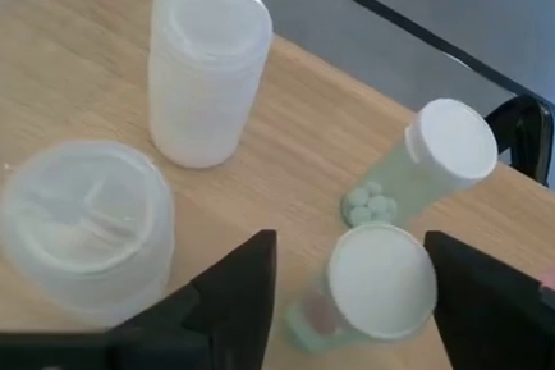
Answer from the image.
The white cap at [450, 137] gets reached by a sideways scan starting at the image centre if the scan goes which way, right or left? Answer: Right
If this photo were printed as a transparency, would the white cap at [450, 137] appear on the right or left when viewed face-down? Answer: Left
